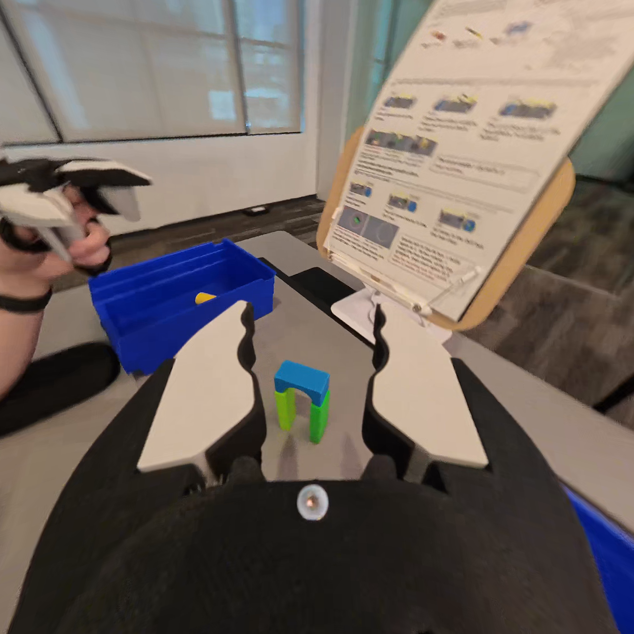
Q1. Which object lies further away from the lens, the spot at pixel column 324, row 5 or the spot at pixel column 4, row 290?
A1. the spot at pixel column 324, row 5

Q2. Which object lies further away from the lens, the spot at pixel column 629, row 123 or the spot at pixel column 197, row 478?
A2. the spot at pixel column 629, row 123

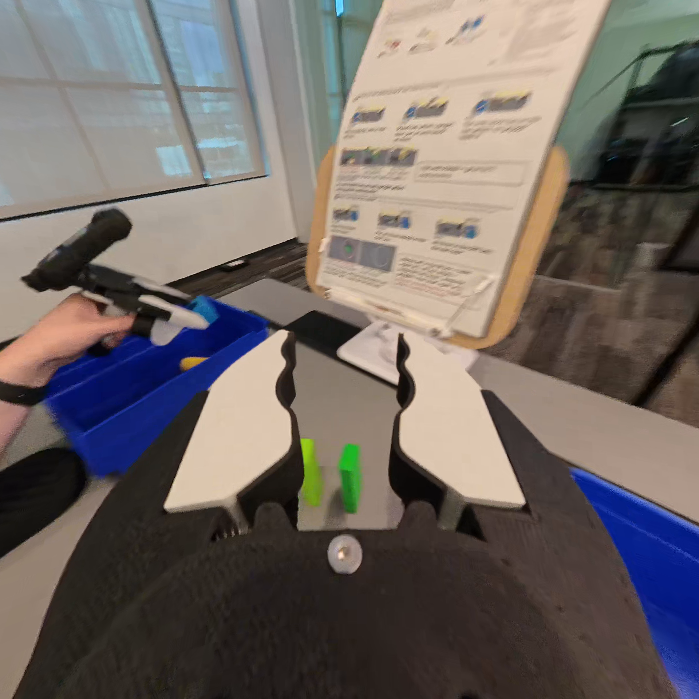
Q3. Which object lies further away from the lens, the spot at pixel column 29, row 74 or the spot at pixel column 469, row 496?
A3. the spot at pixel column 29, row 74

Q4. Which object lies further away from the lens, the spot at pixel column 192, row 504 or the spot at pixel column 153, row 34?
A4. the spot at pixel column 153, row 34

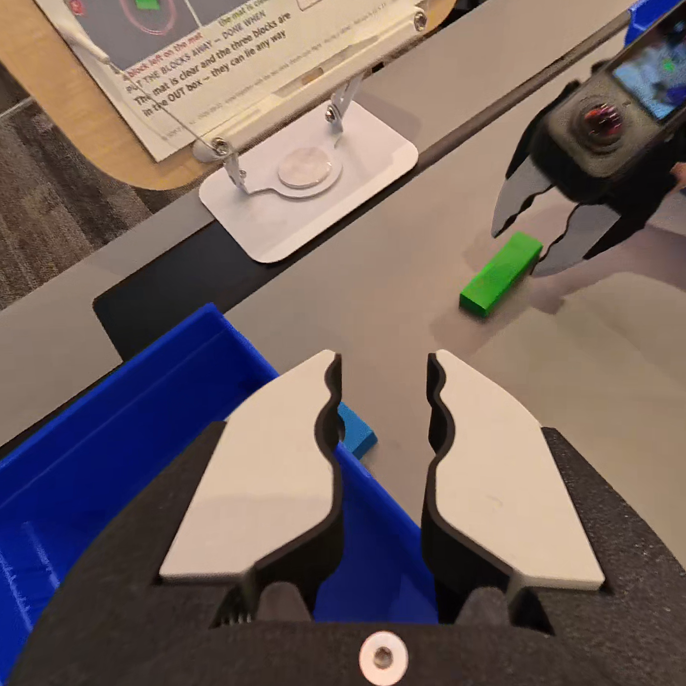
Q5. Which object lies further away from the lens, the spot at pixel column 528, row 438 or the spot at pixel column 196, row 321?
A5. the spot at pixel column 196, row 321

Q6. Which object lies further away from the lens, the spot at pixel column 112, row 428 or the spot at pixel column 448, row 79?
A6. the spot at pixel column 448, row 79

